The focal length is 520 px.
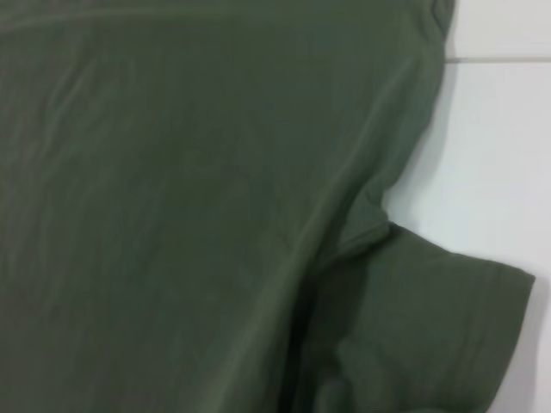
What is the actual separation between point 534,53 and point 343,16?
11.7 cm

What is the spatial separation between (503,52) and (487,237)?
0.380 feet

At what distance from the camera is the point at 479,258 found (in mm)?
240

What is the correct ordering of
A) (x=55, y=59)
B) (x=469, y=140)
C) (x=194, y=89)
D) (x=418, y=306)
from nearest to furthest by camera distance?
(x=418, y=306) < (x=469, y=140) < (x=194, y=89) < (x=55, y=59)

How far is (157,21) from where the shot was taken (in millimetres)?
386

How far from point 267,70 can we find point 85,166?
130 mm

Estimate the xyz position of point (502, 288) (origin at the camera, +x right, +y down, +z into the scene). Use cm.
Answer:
(9.7, 3.5, 23.0)

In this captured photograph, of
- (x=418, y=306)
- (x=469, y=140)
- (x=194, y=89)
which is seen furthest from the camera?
(x=194, y=89)

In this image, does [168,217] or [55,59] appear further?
[55,59]

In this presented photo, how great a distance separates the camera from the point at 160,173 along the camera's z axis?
1.023 feet

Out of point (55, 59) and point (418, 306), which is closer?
point (418, 306)

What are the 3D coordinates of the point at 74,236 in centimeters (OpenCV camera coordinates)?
(-11.9, 1.6, 30.4)

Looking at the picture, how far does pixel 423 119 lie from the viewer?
28.3cm

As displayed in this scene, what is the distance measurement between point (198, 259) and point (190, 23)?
18.9 cm

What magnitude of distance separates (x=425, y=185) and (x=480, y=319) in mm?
73

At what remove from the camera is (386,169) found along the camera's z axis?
10.69 inches

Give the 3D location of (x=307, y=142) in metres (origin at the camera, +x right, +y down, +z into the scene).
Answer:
(0.016, -0.038, 0.296)

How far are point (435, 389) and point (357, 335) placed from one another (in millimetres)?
39

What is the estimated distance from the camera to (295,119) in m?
0.307

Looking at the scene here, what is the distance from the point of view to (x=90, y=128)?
345 mm

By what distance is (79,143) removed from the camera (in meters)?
0.341

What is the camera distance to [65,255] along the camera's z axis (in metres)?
0.299
